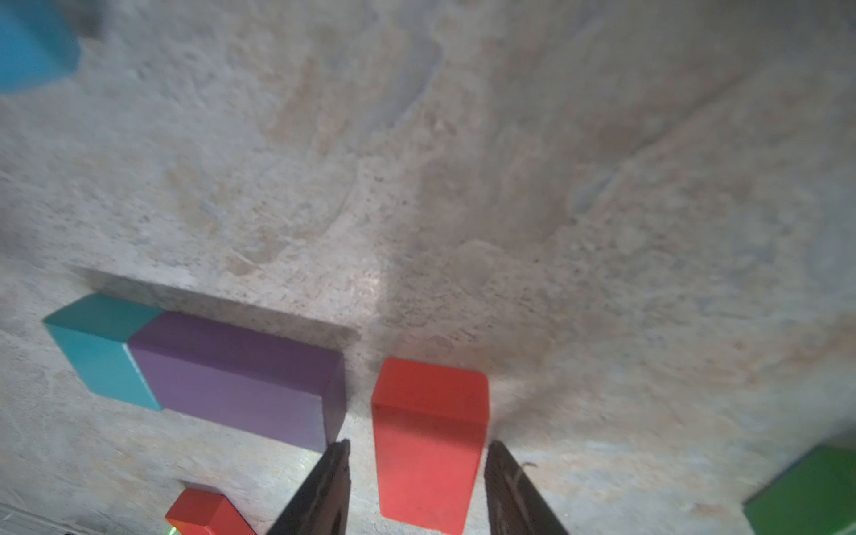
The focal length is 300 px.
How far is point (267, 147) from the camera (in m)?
0.07
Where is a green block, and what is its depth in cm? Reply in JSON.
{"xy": [90, 327], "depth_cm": 9.0}
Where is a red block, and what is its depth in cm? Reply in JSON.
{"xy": [429, 402], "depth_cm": 7.8}
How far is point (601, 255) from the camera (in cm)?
6.4
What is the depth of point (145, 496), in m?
0.21
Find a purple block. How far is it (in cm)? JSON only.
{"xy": [248, 380], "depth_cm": 8.2}
